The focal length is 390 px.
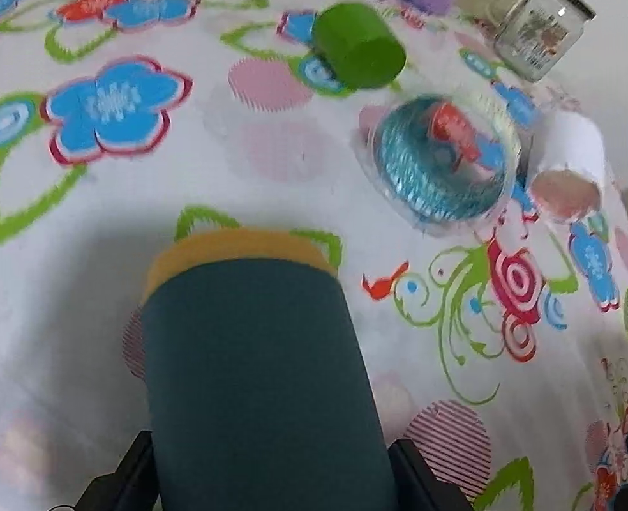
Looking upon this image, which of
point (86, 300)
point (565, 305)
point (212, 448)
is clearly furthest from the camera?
point (565, 305)

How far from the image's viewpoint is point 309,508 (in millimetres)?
65

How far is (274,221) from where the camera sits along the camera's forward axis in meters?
0.18

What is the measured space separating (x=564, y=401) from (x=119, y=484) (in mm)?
240

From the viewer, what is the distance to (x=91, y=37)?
0.701 feet

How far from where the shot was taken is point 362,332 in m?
0.17

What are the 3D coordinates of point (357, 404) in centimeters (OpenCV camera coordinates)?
(1.1, 3.4, 8.6)

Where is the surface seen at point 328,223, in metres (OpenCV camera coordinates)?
(0.007, -0.016, 0.190)

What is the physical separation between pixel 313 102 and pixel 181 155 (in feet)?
0.30

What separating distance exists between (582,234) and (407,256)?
8.09 inches

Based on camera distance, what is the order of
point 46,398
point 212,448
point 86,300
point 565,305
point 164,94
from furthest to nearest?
point 565,305 > point 164,94 > point 86,300 > point 46,398 > point 212,448

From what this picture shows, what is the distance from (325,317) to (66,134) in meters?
0.17

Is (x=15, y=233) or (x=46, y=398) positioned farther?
(x=15, y=233)

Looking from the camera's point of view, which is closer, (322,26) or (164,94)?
(164,94)

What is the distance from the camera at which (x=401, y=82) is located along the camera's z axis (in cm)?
27.8

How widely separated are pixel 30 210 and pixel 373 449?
0.566ft

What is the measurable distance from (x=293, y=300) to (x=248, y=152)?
127mm

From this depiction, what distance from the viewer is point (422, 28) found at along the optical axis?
357 mm

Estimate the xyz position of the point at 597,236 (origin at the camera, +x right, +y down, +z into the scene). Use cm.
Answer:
(26.1, -3.3, 29.5)

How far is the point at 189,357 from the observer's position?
8.2cm

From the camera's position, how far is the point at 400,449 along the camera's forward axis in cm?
8.9

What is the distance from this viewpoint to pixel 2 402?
107 mm

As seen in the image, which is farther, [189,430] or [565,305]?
[565,305]
